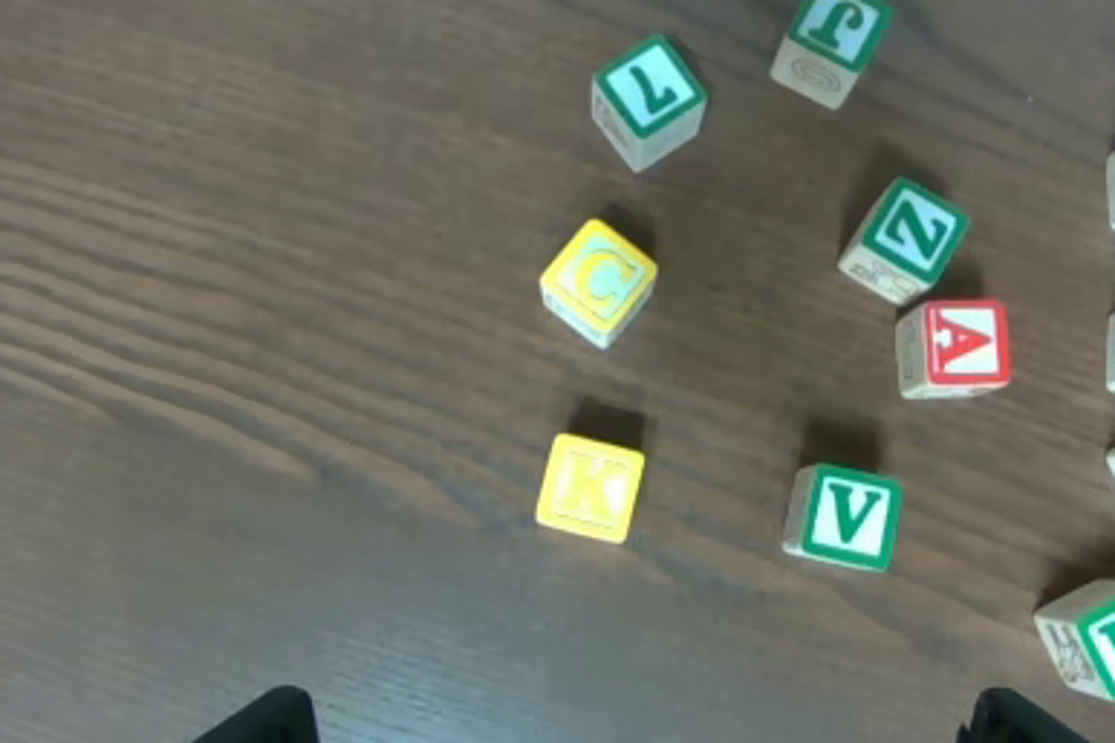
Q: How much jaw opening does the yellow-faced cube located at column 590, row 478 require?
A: 3 cm
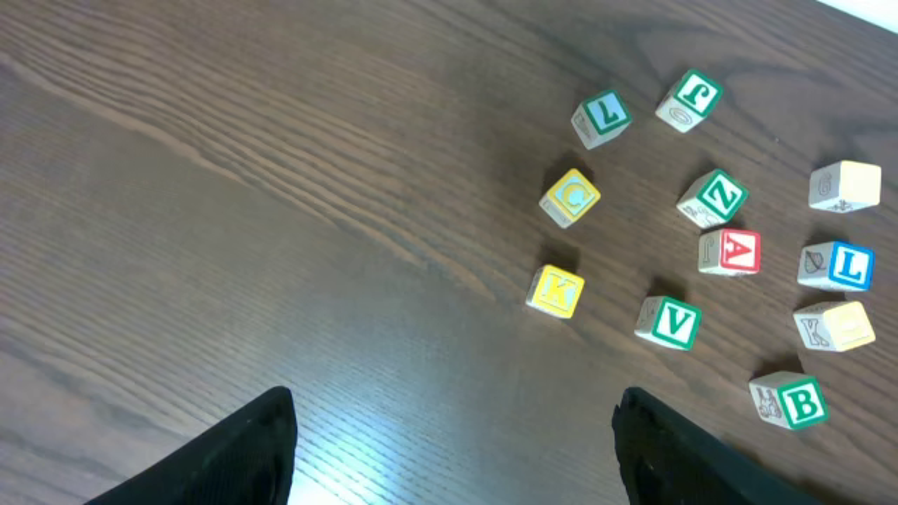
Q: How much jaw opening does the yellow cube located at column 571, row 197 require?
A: 4 cm
